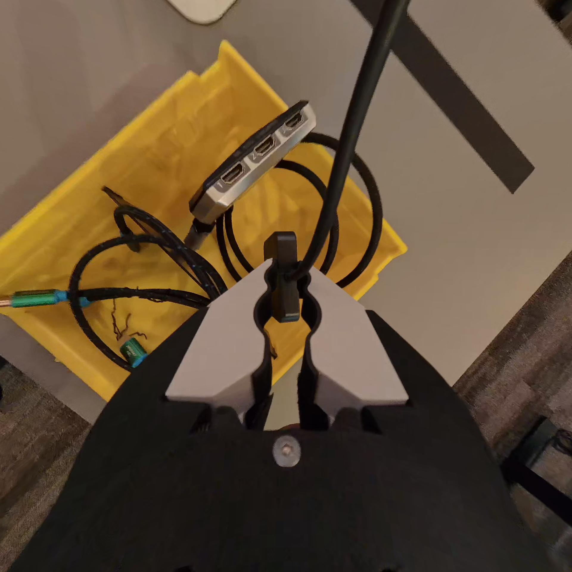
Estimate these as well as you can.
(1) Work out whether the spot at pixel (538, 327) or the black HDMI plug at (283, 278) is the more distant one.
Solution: spot at pixel (538, 327)
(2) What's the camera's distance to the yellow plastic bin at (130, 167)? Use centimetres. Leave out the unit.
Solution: 19.5
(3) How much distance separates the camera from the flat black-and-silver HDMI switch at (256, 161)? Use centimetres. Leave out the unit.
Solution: 13.5
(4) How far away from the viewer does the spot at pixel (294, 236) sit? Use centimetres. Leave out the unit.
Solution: 13.5
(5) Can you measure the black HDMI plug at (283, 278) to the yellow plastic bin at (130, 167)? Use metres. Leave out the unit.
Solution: 0.168
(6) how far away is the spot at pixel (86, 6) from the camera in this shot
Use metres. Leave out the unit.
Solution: 0.258
